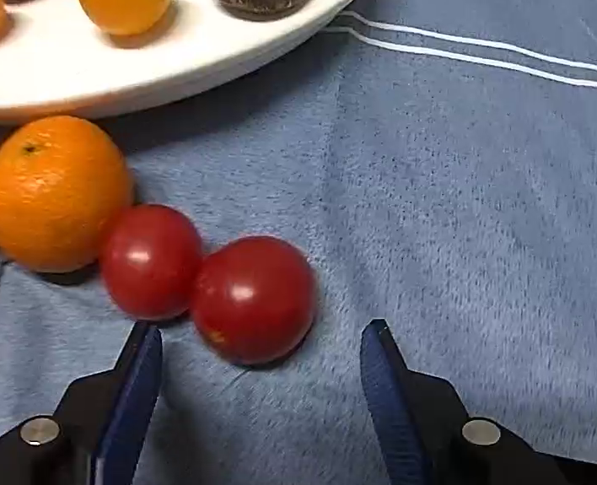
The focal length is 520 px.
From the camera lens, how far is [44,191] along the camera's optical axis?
0.12m

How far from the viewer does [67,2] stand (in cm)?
21.4

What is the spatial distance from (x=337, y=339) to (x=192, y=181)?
0.07 m

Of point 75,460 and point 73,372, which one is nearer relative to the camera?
point 75,460

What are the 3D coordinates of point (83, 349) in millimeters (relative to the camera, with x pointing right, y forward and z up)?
(-58, 132, -30)

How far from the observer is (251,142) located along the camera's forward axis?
6.75 inches

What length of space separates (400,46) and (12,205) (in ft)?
0.53

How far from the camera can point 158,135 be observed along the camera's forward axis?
173 mm

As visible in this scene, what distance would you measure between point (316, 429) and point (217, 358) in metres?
0.03

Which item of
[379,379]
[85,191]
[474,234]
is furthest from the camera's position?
[474,234]

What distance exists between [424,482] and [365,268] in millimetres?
79

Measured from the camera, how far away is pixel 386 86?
18.8 cm

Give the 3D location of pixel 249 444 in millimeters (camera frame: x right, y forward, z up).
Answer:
(-11, 120, -50)

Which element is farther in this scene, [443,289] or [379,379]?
[443,289]

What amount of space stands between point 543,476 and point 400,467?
0.03m

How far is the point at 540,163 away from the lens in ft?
0.56

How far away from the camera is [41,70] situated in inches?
7.33

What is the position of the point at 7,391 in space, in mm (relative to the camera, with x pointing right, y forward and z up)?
(-79, 123, -43)

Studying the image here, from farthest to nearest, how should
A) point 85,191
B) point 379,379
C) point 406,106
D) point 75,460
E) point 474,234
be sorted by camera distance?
point 406,106 > point 474,234 > point 85,191 > point 379,379 > point 75,460

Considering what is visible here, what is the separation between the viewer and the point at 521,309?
0.458ft

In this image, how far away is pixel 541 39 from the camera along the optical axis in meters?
0.21

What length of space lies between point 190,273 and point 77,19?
15.3 centimetres
